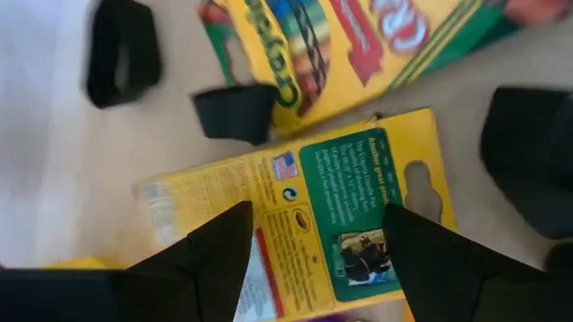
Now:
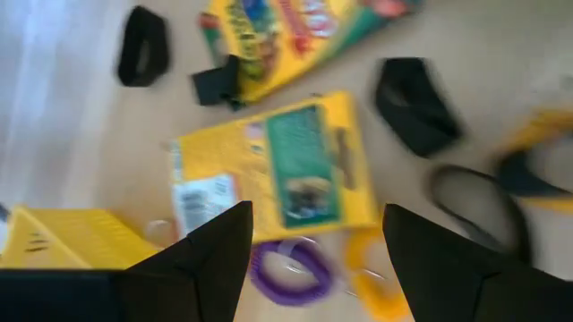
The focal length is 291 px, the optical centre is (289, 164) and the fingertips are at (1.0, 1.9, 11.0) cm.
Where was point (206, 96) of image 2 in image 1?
[215, 129]
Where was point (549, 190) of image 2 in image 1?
out of view
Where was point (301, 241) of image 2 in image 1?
[358, 318]
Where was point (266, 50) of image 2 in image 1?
[305, 64]
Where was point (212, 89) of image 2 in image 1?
[228, 122]
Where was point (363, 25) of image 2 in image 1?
[474, 32]
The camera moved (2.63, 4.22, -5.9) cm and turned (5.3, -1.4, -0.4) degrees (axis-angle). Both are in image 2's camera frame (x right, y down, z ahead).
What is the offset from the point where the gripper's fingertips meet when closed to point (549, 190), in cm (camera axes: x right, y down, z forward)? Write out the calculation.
Same point in image 1: out of view, so can't triangulate
Estimated depth: about 13.4 cm
Right of the camera: about 12.2 cm
Down from the camera: about 1.2 cm
Offset = (right, down, depth) - fingertips = (12.2, 1.2, 13.4) - (1.0, 1.9, 11.0) = (11.2, -0.7, 2.4) cm
Would closing now pinch that exact spot? no
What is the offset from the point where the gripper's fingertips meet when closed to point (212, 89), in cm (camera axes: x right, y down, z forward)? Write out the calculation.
Same point in image 1: (228, 122)
Lens distortion: small
Without the rotation = (228, 122) rotated by (-5.3, 1.4, 0.4) degrees = (236, 149)
Parallax in y = 149 - 89 = 60 px
Pixels from centre = 149 - 164 = -15 px
Depth = (focal length * move down - pixels from centre * move ahead) / parallax = (291 * 4.22 - (-15) * (-5.9)) / 60 = (1228.02 - 88.5) / 60 = 1139.52 / 60 = 19.0 cm
Right of the camera = (x - centre x) * depth / focal length = (212 - 289) * 19.0 / 291 = -5.0 cm
Down from the camera = (y - centre y) * depth / focal length = (89 - 164) * 19.0 / 291 = -4.9 cm
Offset = (right, down, depth) - fingertips = (-5.0, -4.9, 19.0) - (1.0, 1.9, 11.0) = (-6.0, -6.8, 8.0) cm
Would closing now pinch that exact spot? no
